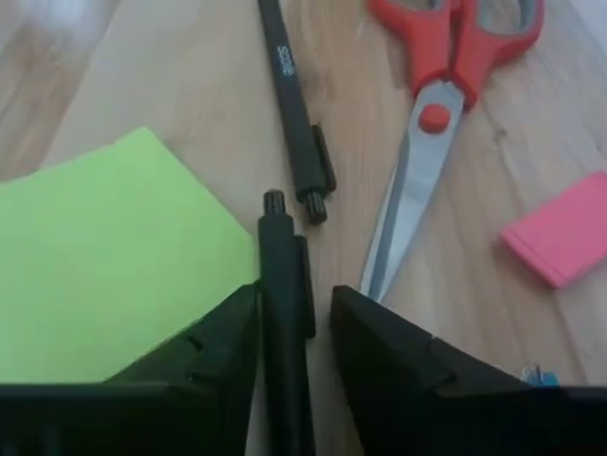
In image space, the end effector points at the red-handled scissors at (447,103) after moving up.
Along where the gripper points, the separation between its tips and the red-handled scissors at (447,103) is 5.9 cm.
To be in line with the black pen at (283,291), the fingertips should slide 0.4 cm to the left.
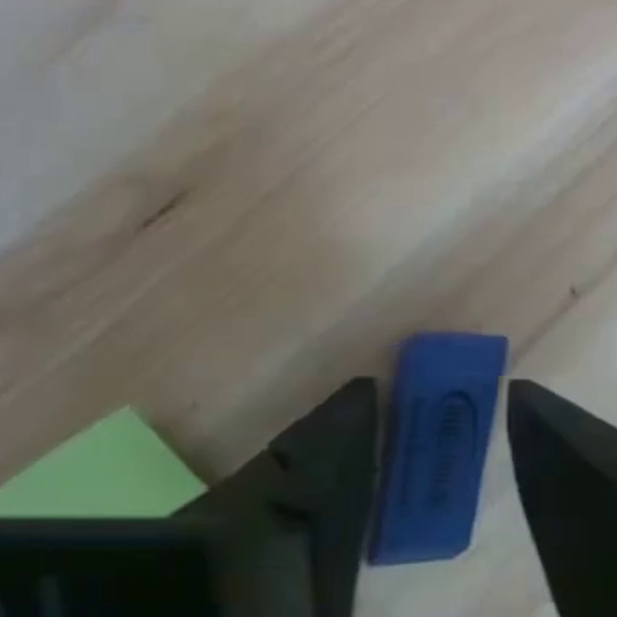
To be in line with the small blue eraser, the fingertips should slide 0.2 cm to the left.
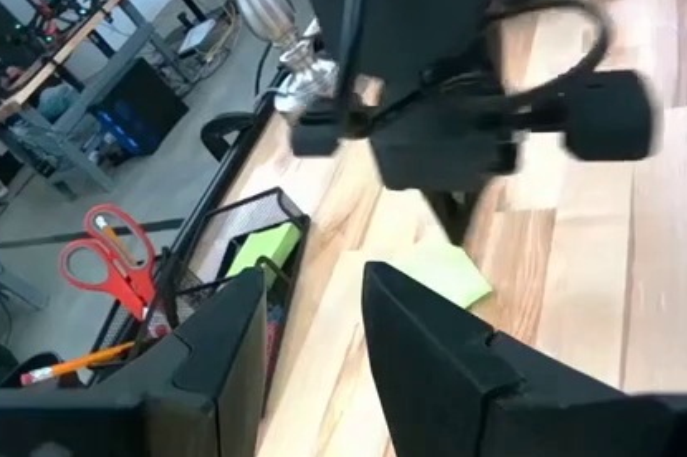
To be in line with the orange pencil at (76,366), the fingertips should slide 15.8 cm to the left.
